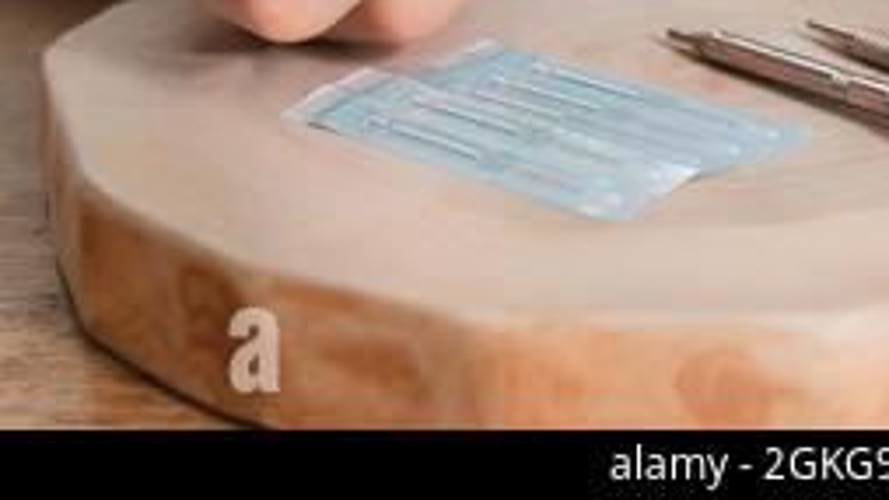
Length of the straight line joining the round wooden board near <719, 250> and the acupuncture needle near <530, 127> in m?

0.067

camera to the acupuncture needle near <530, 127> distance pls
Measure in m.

0.606

